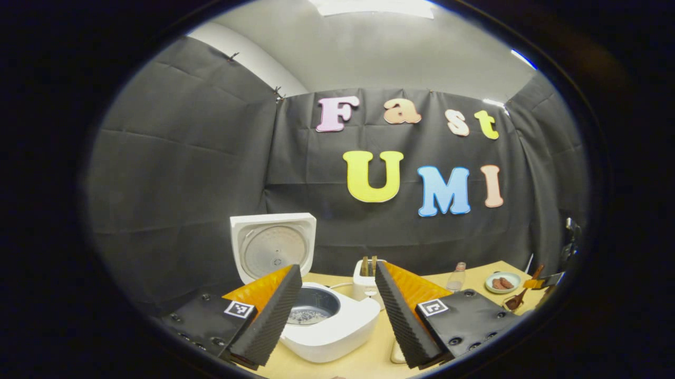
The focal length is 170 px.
Between pixel column 404, row 280 and pixel column 403, row 71, how far is it (centimeters)? That's roughly 290.7 centimeters.
Distance of pixel column 225, row 167 from camera < 100 centimeters? yes
What's the depth to pixel column 404, row 280 (centimeters)? Approximately 10.5 centimeters.
From this vantage point, how far off is pixel column 330, row 185 (centimeters)? I'd say 98.3 centimeters.
which one is more distant pixel column 288, row 253 or pixel column 416, row 125 Pixel column 416, row 125 is the farther one.
How long would a straight line from pixel column 430, row 110 to pixel column 330, row 185 be (centimeters)? Roughly 94.7 centimeters.
camera to pixel column 430, row 110 distance pls
(in centimeters) Depth: 94.3 centimeters.
